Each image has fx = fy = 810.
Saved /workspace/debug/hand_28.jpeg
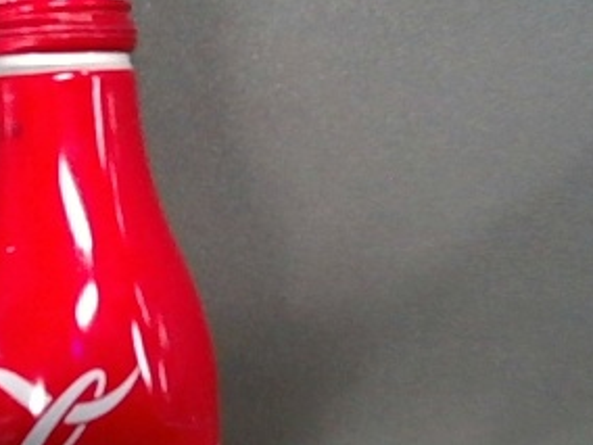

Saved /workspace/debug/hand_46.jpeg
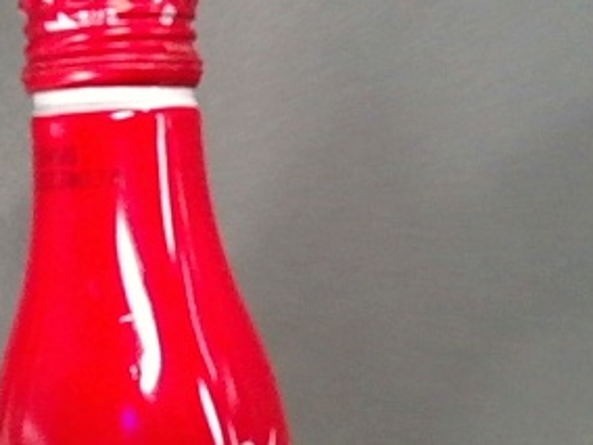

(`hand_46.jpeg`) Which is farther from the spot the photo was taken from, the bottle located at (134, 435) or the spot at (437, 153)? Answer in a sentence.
Between the bottle located at (134, 435) and the spot at (437, 153), the one lying at greater depth is the spot at (437, 153).
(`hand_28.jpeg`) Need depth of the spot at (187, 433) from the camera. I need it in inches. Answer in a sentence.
The image puts the spot at (187, 433) at a depth of 5.1 in.
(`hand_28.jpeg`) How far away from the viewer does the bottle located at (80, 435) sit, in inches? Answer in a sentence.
From the lens, the bottle located at (80, 435) is about 4.6 in away.
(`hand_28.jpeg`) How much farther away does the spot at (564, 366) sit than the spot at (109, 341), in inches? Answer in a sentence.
The depth gap between the spot at (109, 341) and the farther spot at (564, 366) is 2.9 in.
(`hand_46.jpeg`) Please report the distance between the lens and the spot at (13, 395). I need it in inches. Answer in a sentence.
The distance from the camera to the spot at (13, 395) is 4.5 in.
